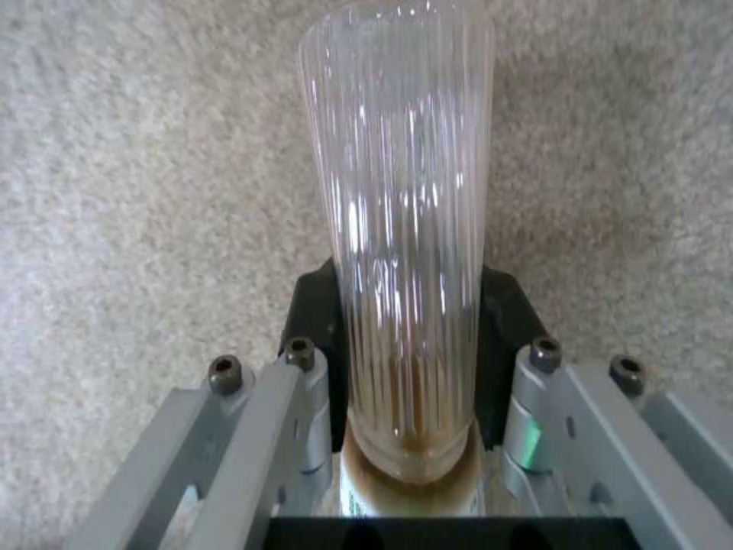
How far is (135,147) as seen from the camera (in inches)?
6.29

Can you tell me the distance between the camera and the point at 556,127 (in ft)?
0.403

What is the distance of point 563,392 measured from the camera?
7.9 centimetres

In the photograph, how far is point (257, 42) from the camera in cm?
14.1

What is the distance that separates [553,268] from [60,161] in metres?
0.213

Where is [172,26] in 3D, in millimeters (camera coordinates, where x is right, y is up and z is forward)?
(-77, 73, 146)

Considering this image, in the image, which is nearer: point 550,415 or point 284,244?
point 550,415

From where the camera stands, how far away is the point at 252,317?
0.161 meters

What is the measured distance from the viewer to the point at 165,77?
0.151 meters

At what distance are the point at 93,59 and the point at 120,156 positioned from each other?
0.031 meters

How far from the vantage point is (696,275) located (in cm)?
12.4

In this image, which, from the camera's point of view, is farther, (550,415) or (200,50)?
(200,50)

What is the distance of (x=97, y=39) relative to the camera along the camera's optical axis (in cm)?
15.4

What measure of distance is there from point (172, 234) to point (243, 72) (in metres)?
0.062

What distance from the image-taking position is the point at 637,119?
119mm

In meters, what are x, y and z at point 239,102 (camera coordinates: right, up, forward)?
(-0.051, 0.051, 0.147)

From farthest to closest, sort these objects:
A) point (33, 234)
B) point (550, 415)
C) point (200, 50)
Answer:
point (33, 234), point (200, 50), point (550, 415)

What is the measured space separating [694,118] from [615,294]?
0.047 metres

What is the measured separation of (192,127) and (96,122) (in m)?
0.047

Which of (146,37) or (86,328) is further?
(86,328)

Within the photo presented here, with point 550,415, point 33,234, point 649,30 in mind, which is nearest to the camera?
point 550,415

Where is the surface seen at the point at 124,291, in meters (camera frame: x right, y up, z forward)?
(-0.115, -0.006, 0.175)
